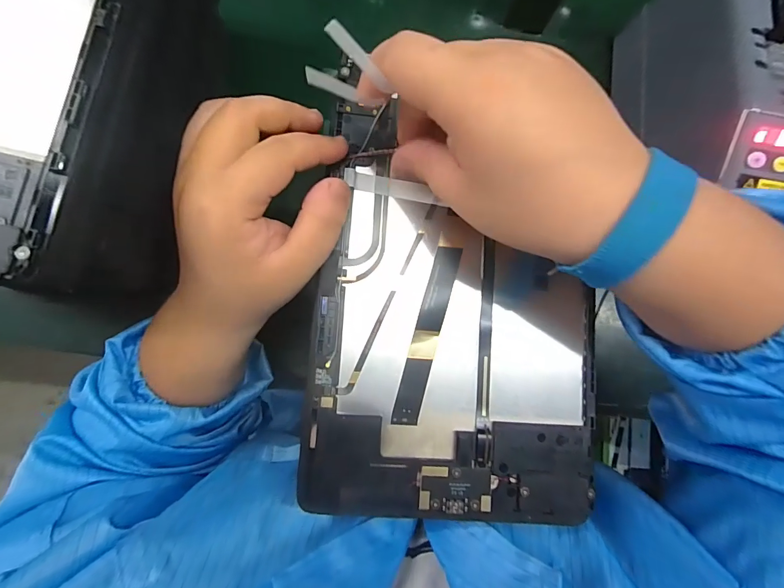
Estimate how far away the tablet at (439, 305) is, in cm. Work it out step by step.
Edges: (396, 101), (396, 518)
Actual span ≈ 21.8 cm
Span in pixels = 518 − 101 = 417 px
Focal length ≈ 390 px
Distance from the camera = focal length × actual span / span in pixels = 390 × 21.8 / 417 = 20.4 cm
